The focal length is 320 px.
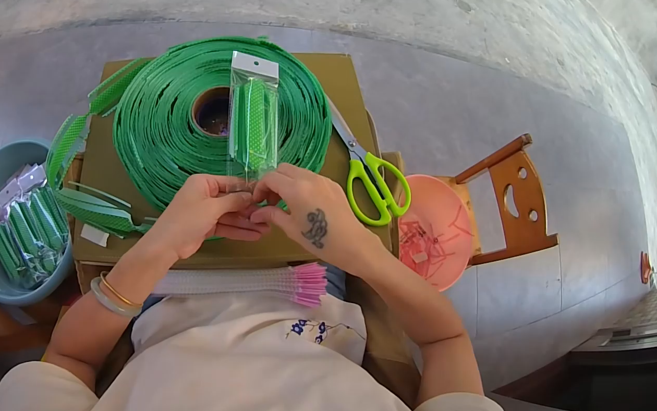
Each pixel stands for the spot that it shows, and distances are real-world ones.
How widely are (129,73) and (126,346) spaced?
0.413 m

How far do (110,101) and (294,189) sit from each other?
0.345 metres

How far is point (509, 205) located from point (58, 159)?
0.862m

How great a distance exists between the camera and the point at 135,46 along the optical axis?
0.925 metres

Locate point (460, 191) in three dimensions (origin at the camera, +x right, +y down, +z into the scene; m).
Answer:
(0.347, -0.028, 0.786)

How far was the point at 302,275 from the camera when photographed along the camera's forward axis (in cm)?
40.4

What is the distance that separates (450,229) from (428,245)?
0.063 metres

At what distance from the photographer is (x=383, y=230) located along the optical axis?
46.1cm

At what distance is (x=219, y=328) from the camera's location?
30.9 centimetres

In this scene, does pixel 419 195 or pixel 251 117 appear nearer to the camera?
pixel 251 117

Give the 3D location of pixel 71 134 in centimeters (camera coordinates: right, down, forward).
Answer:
(-37.7, -9.8, 35.3)

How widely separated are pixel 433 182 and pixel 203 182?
63.2 centimetres

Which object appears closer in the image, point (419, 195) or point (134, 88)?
point (134, 88)

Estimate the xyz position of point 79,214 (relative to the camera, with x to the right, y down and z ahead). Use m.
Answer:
(-0.334, 0.022, 0.341)

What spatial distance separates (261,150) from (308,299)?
0.194 m

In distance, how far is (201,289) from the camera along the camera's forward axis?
1.198 ft

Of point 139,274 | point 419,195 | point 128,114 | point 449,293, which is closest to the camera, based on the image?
point 139,274

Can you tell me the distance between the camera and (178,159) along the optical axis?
36.0 cm

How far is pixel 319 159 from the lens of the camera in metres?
0.407

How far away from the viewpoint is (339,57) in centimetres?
53.6

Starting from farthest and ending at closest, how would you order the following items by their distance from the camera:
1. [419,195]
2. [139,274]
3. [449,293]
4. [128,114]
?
[449,293] > [419,195] > [128,114] > [139,274]

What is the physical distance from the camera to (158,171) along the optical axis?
0.349 metres

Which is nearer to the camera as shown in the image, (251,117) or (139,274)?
(139,274)
